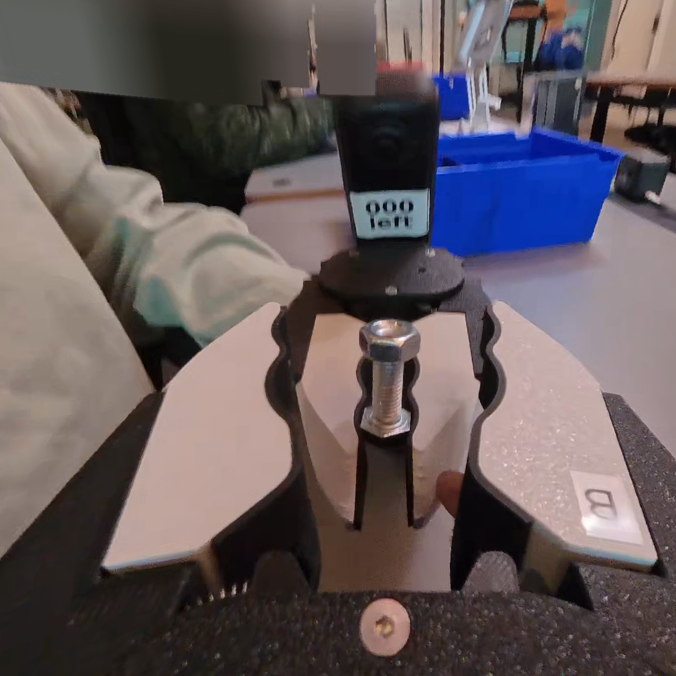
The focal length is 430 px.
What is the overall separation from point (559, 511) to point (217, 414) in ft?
0.212

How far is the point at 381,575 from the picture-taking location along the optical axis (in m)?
0.198

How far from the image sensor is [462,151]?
0.605 metres

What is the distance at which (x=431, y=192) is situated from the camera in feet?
0.662

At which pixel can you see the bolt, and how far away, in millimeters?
[387, 381], 129 millimeters

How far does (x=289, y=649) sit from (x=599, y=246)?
54.8cm

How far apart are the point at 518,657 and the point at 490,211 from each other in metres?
0.467

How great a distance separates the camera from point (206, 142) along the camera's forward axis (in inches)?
34.54

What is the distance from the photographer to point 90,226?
35.1 cm

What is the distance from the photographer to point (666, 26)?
14.192 feet

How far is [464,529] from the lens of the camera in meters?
0.078

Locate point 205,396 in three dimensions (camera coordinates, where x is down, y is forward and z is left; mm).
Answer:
(12, 93, 26)

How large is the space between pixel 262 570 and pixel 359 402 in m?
0.090

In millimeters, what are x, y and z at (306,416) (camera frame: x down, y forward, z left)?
(27, 151, 9)

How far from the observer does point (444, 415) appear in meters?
0.139
